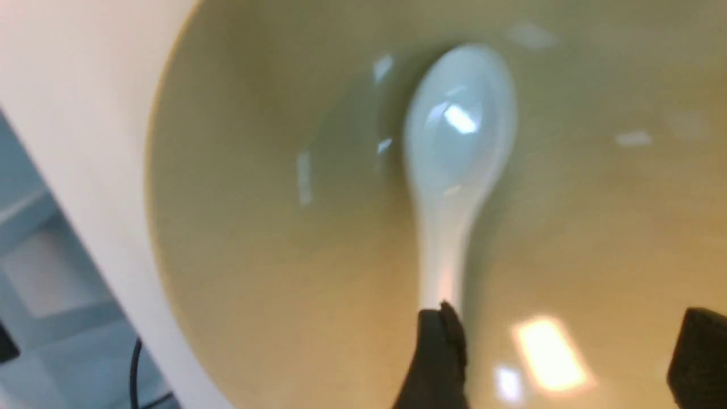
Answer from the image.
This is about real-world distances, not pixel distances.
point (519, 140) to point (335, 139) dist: 7.8 cm.
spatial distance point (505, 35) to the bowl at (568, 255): 9.9 cm.
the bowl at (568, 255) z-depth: 22.9 cm.
